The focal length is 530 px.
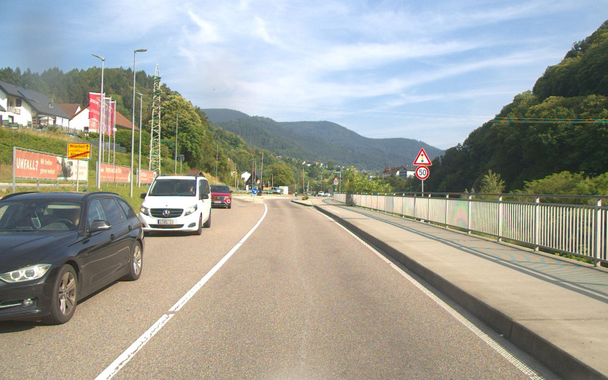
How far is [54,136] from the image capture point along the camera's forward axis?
8002 centimetres

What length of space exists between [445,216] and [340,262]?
29.4 ft

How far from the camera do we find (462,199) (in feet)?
55.8

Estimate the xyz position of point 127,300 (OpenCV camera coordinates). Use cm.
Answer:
(-239, 142, 727)

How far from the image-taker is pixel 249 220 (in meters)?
23.9

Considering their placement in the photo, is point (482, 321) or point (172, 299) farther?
point (172, 299)

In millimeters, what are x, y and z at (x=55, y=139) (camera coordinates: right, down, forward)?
(-37159, -7293, 80253)

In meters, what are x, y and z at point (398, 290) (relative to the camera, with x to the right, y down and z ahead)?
(1.45, 1.46, 8.15)

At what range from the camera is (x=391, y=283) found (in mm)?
8678

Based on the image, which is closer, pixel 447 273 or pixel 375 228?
pixel 447 273

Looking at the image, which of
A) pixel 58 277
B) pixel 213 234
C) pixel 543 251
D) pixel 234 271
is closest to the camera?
pixel 58 277

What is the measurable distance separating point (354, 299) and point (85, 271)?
350 cm

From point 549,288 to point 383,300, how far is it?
2.26m

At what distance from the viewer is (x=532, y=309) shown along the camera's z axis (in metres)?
5.93

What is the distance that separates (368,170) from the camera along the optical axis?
46.7 m

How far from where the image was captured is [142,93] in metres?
35.7

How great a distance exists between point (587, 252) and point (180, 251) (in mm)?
8633

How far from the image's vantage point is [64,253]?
6.26 metres

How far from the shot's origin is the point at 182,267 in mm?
10105

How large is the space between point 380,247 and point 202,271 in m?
5.80

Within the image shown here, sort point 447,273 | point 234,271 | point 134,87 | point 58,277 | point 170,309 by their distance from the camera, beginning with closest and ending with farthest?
1. point 58,277
2. point 170,309
3. point 447,273
4. point 234,271
5. point 134,87

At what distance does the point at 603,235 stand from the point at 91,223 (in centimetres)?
853
